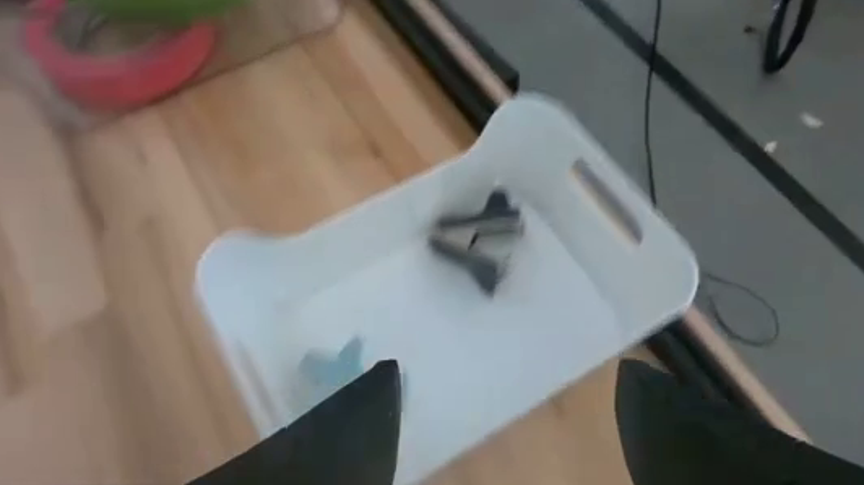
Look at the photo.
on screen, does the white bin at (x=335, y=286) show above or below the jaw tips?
Above.
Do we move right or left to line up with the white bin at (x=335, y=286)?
Left.
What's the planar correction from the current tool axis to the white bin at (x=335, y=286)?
Left by 8.6 cm, then down by 5.0 cm.
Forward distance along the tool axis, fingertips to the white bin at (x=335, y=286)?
19.6 cm.
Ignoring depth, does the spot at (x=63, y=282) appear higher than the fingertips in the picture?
Yes.
